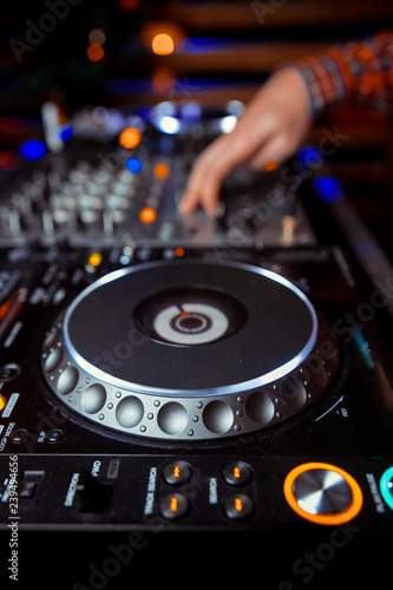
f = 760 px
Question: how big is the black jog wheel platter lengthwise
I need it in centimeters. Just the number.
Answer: 20.0

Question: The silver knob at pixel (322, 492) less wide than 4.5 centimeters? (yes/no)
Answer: yes

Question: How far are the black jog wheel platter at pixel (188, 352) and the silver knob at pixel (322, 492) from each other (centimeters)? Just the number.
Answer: 13.0

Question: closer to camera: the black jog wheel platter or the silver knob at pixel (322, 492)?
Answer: silver knob

